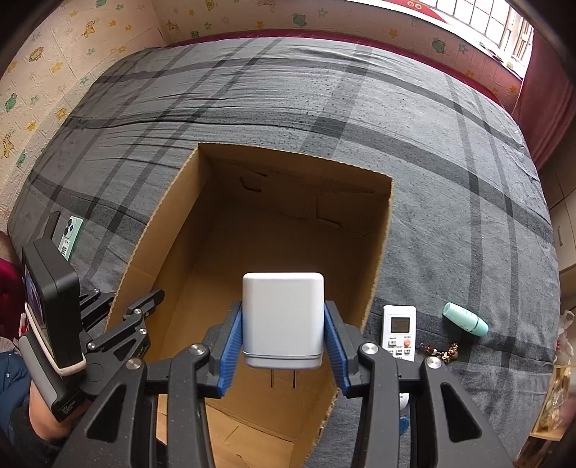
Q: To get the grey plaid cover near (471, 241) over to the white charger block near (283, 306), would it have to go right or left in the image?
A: left
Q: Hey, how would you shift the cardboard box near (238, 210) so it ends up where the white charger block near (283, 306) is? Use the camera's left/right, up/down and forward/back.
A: 2.5 inches to the right, then 3.3 inches down, then 8.1 inches back
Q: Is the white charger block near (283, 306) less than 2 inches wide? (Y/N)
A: Y
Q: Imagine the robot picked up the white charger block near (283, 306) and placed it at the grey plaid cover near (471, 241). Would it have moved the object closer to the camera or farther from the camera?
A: farther
